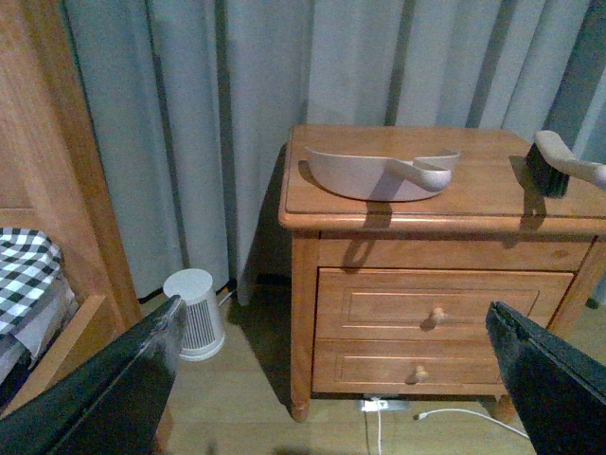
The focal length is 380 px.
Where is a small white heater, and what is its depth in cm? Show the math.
Position in the image: (190, 283)
Opposite edges: (183, 269), (206, 357)
Span in pixels = sqrt((206 - 183)^2 + (357 - 269)^2) = 91 px
True span ≈ 21.5 cm
Distance = focal length * true span / span in pixels = 380 * 21.5 / 91 = 89.8 cm
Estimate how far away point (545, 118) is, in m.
0.819
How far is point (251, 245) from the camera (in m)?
0.897
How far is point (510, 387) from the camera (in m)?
0.092
